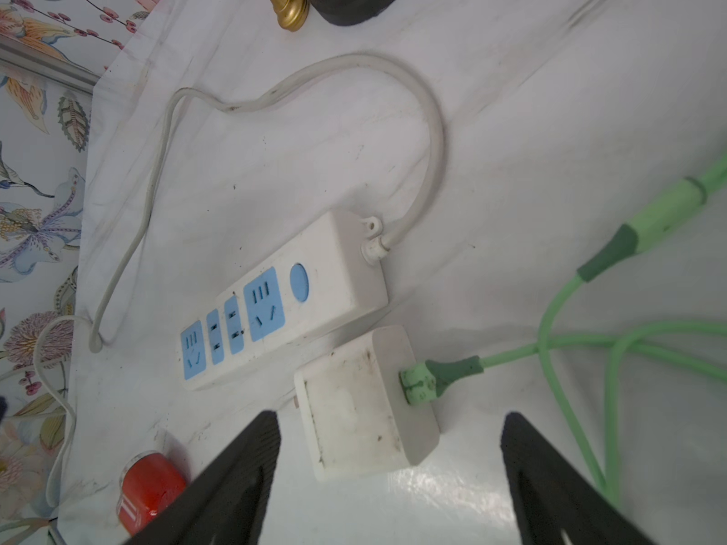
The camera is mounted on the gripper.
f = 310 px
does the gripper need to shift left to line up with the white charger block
Yes.

